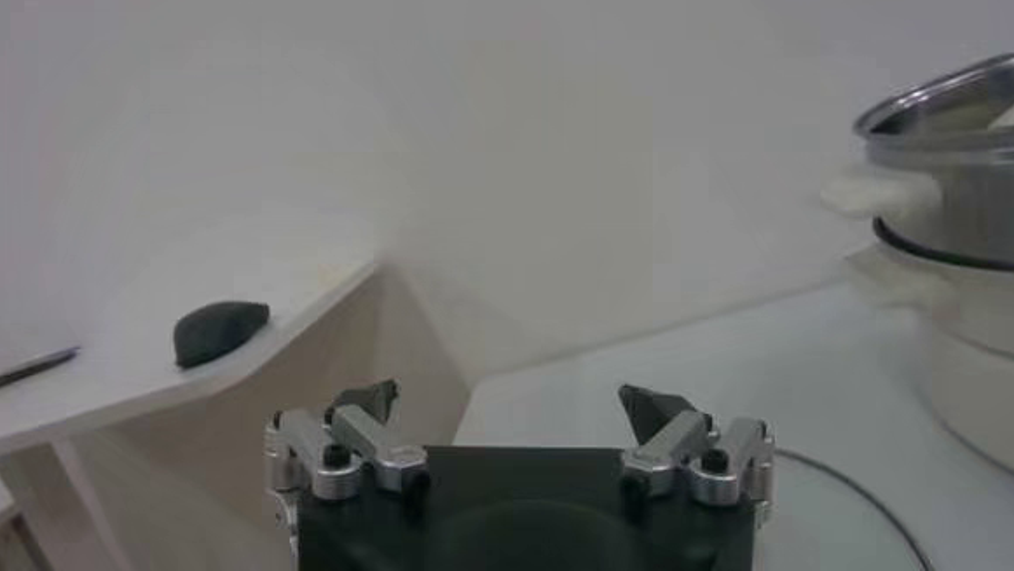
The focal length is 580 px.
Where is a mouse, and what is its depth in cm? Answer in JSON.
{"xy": [219, 327], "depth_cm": 48.1}
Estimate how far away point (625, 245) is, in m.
0.694
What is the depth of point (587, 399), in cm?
62.0
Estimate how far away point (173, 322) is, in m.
0.828
